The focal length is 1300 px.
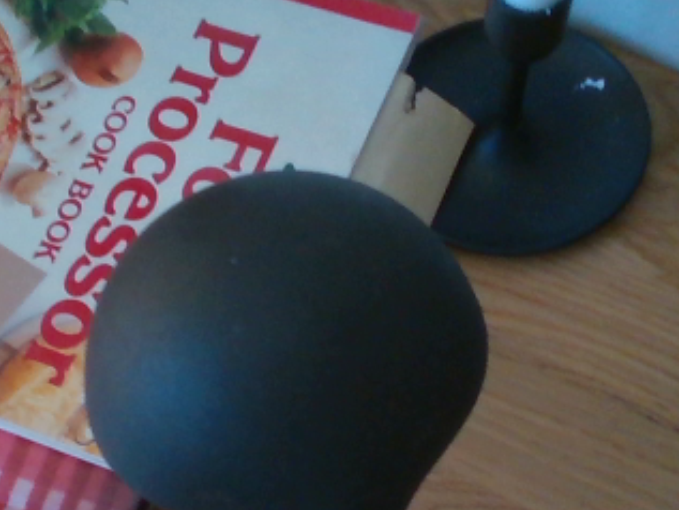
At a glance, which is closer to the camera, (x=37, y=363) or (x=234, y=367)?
(x=234, y=367)

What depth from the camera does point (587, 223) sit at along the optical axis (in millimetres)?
509

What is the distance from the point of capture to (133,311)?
25.5 centimetres

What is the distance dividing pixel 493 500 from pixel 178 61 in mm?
214

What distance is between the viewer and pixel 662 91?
540 millimetres

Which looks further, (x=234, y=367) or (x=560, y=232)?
(x=560, y=232)

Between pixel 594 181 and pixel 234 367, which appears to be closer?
pixel 234 367

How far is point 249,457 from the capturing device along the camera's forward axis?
0.795 feet

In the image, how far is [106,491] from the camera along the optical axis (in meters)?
0.450

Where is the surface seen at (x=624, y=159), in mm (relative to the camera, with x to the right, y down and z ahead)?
(110, -37, 521)

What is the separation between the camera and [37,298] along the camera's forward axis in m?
0.481

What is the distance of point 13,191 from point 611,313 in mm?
233

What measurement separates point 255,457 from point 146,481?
0.026 m

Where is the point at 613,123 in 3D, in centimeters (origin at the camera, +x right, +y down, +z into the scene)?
(10.8, -5.1, 52.9)

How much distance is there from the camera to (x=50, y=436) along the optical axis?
45.7cm

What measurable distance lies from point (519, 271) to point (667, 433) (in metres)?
0.082

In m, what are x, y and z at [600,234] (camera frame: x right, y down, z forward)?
(0.100, -0.007, 0.512)

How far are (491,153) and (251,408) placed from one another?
30.1 cm

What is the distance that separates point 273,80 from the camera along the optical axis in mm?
521

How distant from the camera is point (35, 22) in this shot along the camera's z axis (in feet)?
1.759

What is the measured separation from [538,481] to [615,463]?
0.093 ft
